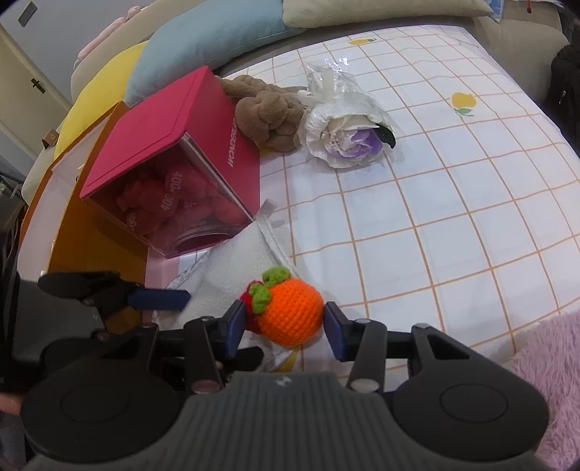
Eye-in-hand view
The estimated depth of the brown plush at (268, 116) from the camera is 220 mm.
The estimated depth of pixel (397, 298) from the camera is 167 mm.
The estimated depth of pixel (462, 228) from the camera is 169 mm.
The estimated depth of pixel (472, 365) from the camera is 55 mm.
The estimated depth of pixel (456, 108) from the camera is 217 mm.
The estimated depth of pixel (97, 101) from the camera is 496 mm.
